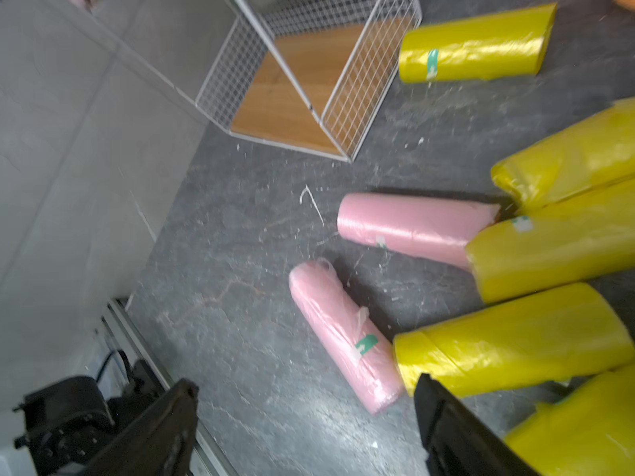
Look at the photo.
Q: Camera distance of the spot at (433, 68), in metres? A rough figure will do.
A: About 0.28 metres.
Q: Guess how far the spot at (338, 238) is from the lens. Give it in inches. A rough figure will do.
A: About 13 inches.
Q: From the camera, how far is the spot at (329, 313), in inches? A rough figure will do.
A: About 10 inches.
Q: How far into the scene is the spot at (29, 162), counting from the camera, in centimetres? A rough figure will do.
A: About 45 centimetres.
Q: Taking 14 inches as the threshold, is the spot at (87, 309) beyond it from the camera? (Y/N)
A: Y.
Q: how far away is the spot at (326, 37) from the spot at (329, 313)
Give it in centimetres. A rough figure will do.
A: About 41 centimetres.
